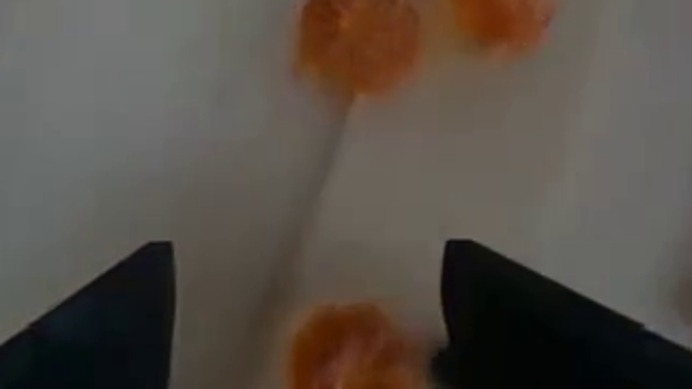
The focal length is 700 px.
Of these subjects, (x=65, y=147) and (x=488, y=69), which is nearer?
(x=65, y=147)

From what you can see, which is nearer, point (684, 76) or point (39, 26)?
point (39, 26)

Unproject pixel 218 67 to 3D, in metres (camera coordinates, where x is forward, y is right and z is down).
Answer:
(0.127, -0.024, -0.023)

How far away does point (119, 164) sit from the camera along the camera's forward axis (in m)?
0.12

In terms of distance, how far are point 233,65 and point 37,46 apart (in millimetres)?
36

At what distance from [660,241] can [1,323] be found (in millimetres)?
126

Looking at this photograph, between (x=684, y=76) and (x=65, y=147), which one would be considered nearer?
(x=65, y=147)

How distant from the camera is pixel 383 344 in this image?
12.8 centimetres

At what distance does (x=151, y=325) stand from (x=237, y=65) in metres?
0.06

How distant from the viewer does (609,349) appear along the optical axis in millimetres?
76

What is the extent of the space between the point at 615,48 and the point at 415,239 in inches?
2.25

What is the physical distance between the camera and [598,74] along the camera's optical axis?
0.15 metres

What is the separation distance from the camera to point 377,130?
135 millimetres

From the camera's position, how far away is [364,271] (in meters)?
0.13

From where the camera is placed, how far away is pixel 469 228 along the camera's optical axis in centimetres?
13.9

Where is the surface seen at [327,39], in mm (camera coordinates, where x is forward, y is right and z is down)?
(126, -4, -28)

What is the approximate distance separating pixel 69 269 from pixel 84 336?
53 millimetres

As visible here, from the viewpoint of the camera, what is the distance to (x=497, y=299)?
0.09m

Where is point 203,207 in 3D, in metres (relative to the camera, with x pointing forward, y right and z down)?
(0.125, -0.026, 0.002)

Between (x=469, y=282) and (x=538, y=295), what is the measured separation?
0.035ft

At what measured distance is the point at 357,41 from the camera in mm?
126
